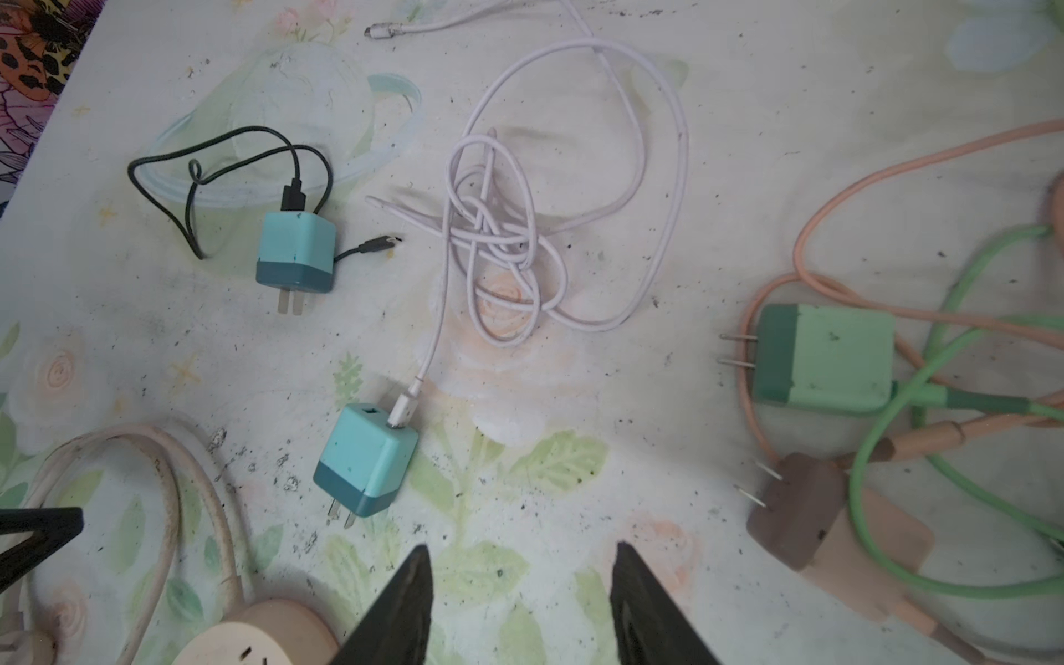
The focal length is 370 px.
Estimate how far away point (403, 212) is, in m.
0.245
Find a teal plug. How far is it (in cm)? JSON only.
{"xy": [363, 460], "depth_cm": 19.5}
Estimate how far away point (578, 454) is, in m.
0.198
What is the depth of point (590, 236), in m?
0.219
